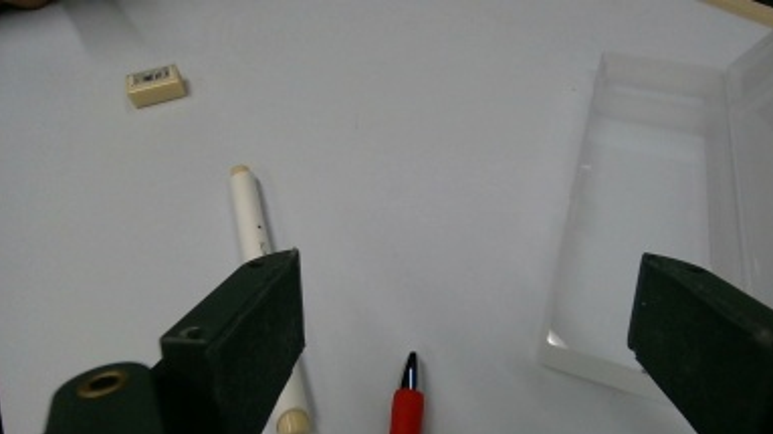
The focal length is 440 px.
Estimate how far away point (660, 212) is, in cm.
22.0
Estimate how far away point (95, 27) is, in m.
0.36
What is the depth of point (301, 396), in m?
0.16
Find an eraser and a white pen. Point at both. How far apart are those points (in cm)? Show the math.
Eraser: pixel (154, 85), depth ≈ 28.1 cm
White pen: pixel (291, 416), depth ≈ 15.5 cm
Difference in the image plane ≈ 20.6 cm
Depth difference = 28.1 − 15.5 = 12.6 cm
Straight-line distance = √(difference in the image plane² + depth difference²) = √(20.6² + 12.6²) = 24.1 cm
